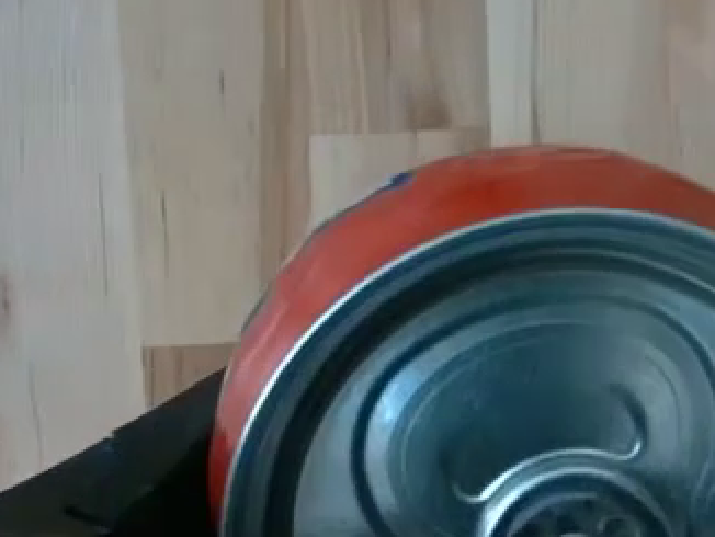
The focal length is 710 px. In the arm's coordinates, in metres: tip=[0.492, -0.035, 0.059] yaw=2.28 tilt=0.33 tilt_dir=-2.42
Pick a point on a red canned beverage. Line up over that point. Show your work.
Red canned beverage: pixel (562, 446)
Going straight down, the gripper lands at: (504, 381)
Error right in the picture ≈ 0.002 m
Error up in the picture ≈ 0.002 m
Picture right, in the arm's axes = (cos(yaw), sin(yaw)) = (cos(2.28), sin(2.28)) = (-0.651, 0.759)
Picture up, in the arm's axes = (-sin(yaw), cos(yaw)) = (-0.759, -0.651)
Move = error right · picture right + error up · picture up = 0.002 · (-0.651, 0.759) + 0.002 · (-0.759, -0.651) = (-0.003, 0.000) m
Goal = tip + move = (0.492, -0.035) + (-0.003, 0.000) = (0.489, -0.035) m
Length of the move = √((-0.003)² + 0.000²) = 0.003 m
Lined up to begin with (within 0.02 m)? 0.003 < 0.02, so yes
